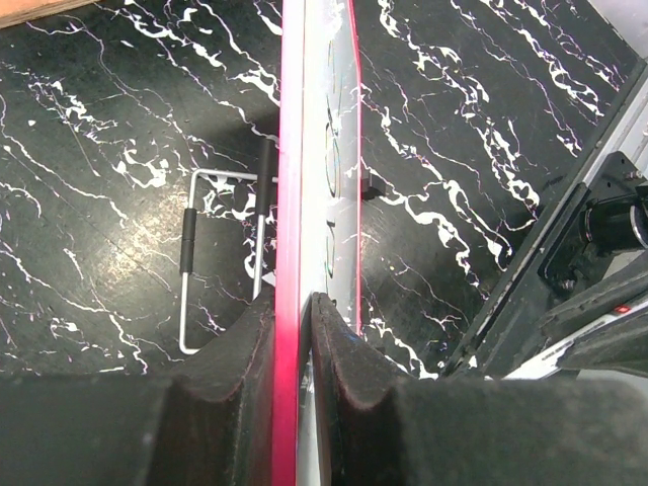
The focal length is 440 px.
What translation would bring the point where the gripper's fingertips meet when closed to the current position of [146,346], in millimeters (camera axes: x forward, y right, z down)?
(189, -130, 63)

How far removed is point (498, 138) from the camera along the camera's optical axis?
48.6 cm

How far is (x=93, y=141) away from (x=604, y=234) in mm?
512

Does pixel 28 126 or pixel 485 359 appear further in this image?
pixel 485 359

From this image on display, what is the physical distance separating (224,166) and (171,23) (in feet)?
0.440

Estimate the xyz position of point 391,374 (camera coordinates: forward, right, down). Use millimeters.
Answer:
(79, 12, 24)

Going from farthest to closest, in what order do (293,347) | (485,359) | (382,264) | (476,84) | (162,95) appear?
(476,84)
(485,359)
(382,264)
(162,95)
(293,347)

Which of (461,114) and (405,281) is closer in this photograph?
(405,281)

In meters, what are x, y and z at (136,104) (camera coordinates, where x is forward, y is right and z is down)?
(0.357, -0.157, -0.115)

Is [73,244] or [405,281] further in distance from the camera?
[405,281]

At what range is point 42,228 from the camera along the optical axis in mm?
321

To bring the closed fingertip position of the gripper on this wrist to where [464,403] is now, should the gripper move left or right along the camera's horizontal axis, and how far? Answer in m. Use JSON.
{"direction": "right", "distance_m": 0.021}

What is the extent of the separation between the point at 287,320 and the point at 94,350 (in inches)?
10.89

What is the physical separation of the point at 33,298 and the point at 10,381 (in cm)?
34.3

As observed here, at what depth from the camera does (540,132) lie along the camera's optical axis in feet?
1.669

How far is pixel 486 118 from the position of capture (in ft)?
1.588

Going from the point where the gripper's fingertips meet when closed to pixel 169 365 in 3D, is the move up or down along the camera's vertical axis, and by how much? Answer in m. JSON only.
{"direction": "down", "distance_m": 0.079}

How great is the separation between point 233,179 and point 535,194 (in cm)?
33.4

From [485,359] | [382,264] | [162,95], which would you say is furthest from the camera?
[485,359]

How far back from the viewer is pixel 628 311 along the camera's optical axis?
18.3 centimetres

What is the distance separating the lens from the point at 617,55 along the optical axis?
57.0 centimetres

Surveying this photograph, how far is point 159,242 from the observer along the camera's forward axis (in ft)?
1.150

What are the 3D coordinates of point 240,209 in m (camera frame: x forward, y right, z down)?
(0.377, -0.073, -0.029)

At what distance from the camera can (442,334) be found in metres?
0.434

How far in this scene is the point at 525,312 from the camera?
0.472m

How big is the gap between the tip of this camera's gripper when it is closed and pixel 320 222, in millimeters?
28

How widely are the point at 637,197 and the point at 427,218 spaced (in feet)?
0.698
